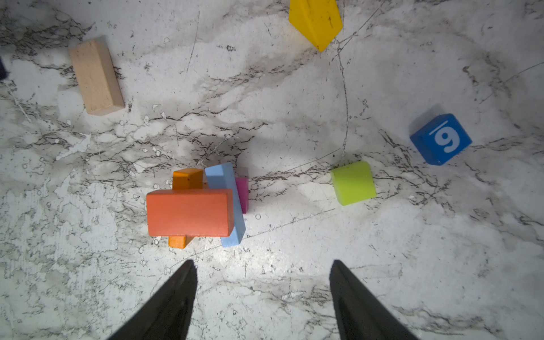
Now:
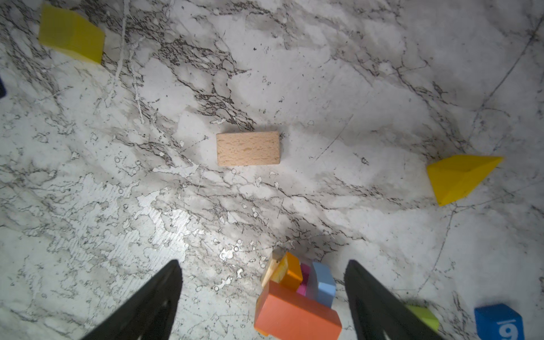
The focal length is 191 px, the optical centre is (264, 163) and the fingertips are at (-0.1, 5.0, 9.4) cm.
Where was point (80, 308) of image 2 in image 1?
[52, 318]
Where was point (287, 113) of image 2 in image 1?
[142, 44]
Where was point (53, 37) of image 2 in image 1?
out of view
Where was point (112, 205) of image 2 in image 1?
[38, 209]
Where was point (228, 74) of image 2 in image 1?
[79, 38]
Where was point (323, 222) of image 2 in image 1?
[220, 127]
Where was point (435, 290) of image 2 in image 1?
[360, 138]
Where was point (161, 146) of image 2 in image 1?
[53, 134]
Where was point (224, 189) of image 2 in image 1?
[121, 144]
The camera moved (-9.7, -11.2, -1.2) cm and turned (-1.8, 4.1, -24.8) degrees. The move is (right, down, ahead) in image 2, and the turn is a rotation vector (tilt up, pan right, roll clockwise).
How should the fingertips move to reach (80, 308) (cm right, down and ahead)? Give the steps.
In image 1: (52, 318)
Lens distortion: small
Corrected for the turn = (52, 318) rotated by (1.8, -4.1, 24.8) degrees = (-27, 210)
Parallax in x = -27 - 80 = -107 px
Pixels from centre = -27 - 264 = -291 px
Depth = (focal length * move right - pixels from centre * move ahead) / parallax = (191 * (-9.7) - (-291) * (-1.2)) / (-107) = (-1852.7 - 349.2) / (-107) = -2201.9 / (-107) = 20.6 cm
Right of the camera ≈ -19.9 cm
Down from the camera ≈ 14.7 cm
From the fingertips = (right, down, depth) - fingertips = (-19.9, 14.7, 20.6) - (-0.1, 5.0, 9.4) = (-19.8, 9.7, 11.2) cm
Between the fingers? no
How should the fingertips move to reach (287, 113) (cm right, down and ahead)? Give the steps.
In image 1: (142, 44)
Lens distortion: small
Corrected for the turn = (142, 44) rotated by (1.8, -4.1, 24.8) degrees = (187, -16)
Parallax in y = -16 - 113 = -129 px
Pixels from centre = -16 - 163 = -179 px
Depth = (focal length * move down - pixels from centre * move ahead) / parallax = (191 * (-11.2) - (-179) * (-1.2)) / (-129) = (-2139.2 - 214.8) / (-129) = -2354 / (-129) = 18.2 cm
Right of the camera ≈ 2.2 cm
Down from the camera ≈ -4.5 cm
From the fingertips = (right, down, depth) - fingertips = (2.2, -4.5, 18.2) - (-0.1, 5.0, 9.4) = (2.3, -9.5, 8.8) cm
Between the fingers? no
